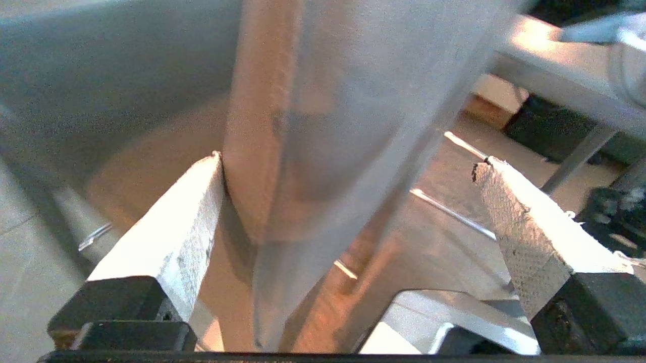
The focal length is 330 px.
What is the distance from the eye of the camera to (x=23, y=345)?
60.6 centimetres

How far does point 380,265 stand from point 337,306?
18.5 centimetres

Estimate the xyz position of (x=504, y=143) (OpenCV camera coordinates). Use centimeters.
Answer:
(79.1, -19.1, 143.5)

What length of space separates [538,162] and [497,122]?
0.799 ft

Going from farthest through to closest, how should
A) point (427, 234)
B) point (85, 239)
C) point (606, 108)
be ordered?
point (427, 234) → point (85, 239) → point (606, 108)

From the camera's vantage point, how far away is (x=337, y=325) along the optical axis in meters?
0.783

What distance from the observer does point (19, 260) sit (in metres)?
0.704

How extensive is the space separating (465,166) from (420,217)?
0.380m

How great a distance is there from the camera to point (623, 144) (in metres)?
1.272

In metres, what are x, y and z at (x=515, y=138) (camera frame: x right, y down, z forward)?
(0.818, -0.209, 1.401)

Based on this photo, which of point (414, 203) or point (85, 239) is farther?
point (414, 203)

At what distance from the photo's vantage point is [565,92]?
1.885 ft

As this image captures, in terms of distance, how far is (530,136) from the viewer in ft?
4.465

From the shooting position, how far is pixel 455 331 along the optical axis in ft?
1.791

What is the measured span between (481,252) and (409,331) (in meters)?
0.634

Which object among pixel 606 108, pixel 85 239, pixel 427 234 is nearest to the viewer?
pixel 606 108

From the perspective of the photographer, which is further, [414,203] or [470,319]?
[414,203]

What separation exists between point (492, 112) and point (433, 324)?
1107mm

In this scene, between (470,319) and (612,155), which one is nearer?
(470,319)

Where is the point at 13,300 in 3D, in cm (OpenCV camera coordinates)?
(-63.1, 23.0, 65.0)

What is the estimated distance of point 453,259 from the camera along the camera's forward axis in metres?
1.007

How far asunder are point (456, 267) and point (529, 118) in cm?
76.2

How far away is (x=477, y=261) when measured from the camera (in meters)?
1.024
